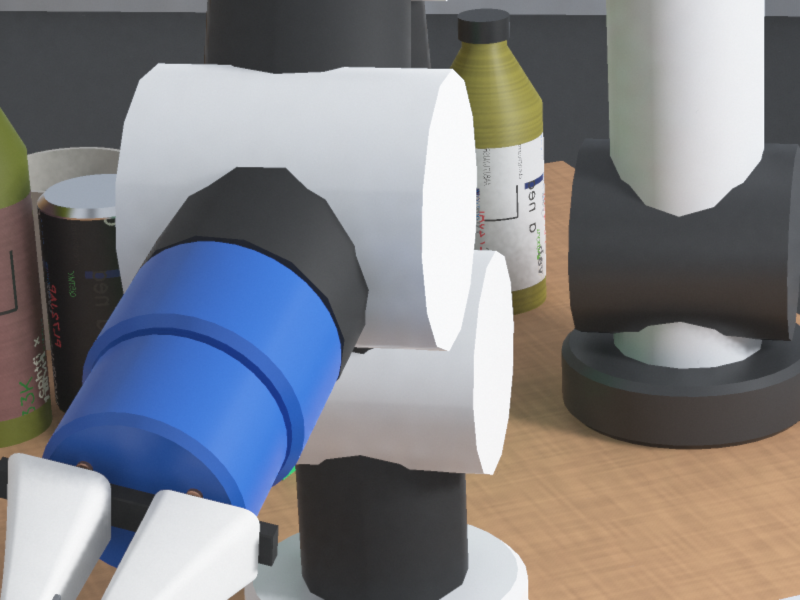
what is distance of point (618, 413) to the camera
~1.32 meters

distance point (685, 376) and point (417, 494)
~0.28 meters

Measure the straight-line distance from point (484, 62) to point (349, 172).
~0.65 meters

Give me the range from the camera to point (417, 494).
~1.08 meters

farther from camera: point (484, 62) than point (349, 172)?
Yep

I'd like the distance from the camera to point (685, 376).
~1.32 meters

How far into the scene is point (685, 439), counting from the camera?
~1.31 meters

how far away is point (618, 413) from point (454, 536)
~0.24 meters

